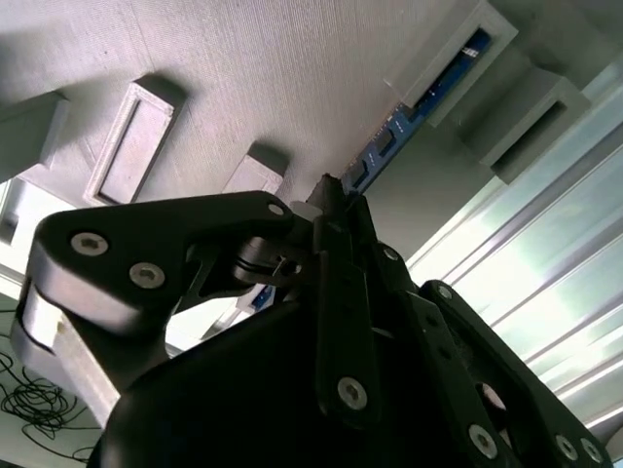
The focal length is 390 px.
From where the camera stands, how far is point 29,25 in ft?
0.448

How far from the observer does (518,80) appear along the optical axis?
0.138 metres

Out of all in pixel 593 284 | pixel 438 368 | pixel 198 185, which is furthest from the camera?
pixel 593 284

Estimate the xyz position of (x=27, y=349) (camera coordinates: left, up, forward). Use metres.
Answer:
(0.056, -0.023, 0.076)

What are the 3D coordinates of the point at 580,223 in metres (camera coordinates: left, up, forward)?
(-0.125, 0.004, 0.176)

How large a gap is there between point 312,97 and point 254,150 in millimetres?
31

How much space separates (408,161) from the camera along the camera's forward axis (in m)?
0.158

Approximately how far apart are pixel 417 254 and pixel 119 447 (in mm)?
161

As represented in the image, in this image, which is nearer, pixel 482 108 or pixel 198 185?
pixel 482 108

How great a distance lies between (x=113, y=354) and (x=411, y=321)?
0.204 ft

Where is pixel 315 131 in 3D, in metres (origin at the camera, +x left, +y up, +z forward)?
(-0.002, 0.040, 0.153)

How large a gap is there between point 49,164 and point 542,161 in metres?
0.211

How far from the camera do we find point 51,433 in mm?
1566

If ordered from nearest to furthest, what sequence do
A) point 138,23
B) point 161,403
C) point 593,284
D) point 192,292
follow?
point 161,403 → point 192,292 → point 138,23 → point 593,284

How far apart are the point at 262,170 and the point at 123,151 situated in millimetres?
55

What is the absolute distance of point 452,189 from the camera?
16.4cm

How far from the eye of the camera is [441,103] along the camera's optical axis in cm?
12.3

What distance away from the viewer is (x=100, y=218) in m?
0.079

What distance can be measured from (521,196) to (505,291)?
2.16 inches

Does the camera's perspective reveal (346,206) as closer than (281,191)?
Yes

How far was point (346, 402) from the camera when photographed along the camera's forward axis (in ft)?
0.204

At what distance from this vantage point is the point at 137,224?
0.082m

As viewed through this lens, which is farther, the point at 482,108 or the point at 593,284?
the point at 593,284
